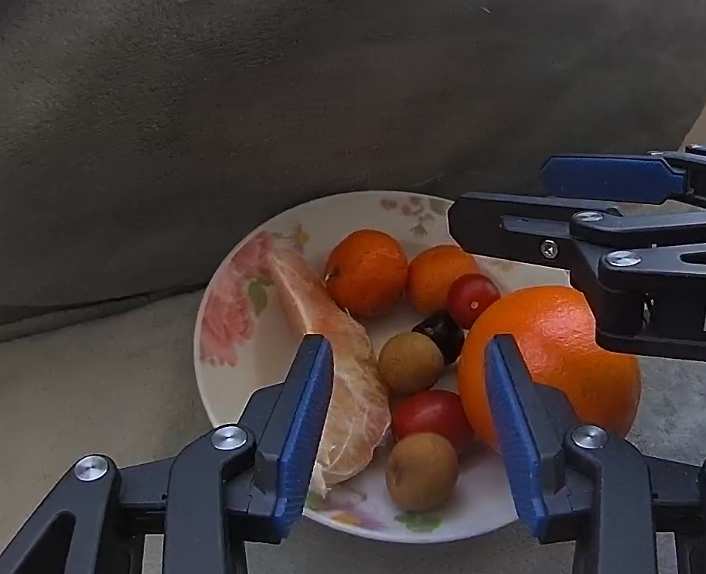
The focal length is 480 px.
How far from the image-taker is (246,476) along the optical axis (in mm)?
81

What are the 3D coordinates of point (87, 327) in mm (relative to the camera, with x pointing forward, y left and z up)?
(219, 138, -25)

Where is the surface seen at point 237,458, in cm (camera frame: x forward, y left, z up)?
(8.0, 2.1, -3.1)

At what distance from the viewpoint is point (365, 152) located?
0.230 meters

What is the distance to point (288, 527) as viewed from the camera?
7.5 cm

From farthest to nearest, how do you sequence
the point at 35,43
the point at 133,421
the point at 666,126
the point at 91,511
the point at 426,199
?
1. the point at 666,126
2. the point at 426,199
3. the point at 133,421
4. the point at 35,43
5. the point at 91,511

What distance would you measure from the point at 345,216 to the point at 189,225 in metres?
0.081

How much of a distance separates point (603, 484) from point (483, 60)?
0.670 ft

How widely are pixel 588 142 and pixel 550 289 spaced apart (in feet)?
0.612

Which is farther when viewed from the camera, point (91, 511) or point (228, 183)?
point (228, 183)

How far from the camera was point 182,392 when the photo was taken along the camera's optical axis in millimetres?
203

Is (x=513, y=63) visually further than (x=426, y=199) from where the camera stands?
No

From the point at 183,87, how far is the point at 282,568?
0.181m

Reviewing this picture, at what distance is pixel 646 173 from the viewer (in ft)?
0.482

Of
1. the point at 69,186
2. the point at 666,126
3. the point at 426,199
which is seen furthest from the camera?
the point at 666,126

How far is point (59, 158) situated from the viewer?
14.9cm

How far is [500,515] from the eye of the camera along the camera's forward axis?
0.147 metres

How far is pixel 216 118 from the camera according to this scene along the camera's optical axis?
0.567 feet

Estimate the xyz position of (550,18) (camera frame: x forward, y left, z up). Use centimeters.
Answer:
(19.8, -9.8, 13.5)

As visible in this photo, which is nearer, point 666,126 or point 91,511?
point 91,511

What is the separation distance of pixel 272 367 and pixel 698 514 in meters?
0.170

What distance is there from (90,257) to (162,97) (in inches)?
3.52

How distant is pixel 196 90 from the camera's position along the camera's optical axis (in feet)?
0.518
